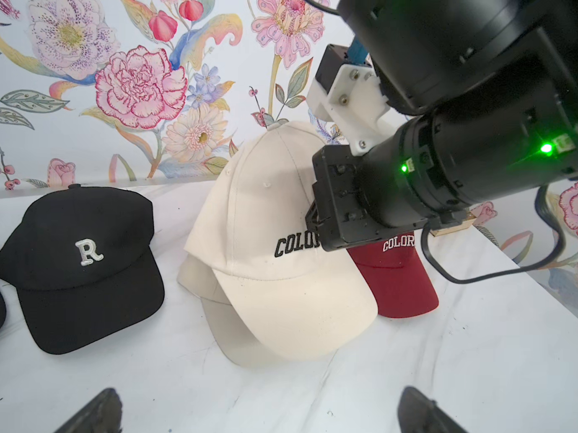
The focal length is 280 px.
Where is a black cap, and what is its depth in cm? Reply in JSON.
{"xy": [76, 260], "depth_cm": 36.4}
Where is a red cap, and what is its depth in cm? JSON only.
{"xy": [389, 264], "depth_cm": 47.0}
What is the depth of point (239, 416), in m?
0.330
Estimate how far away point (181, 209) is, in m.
0.541
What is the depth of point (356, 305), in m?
0.309
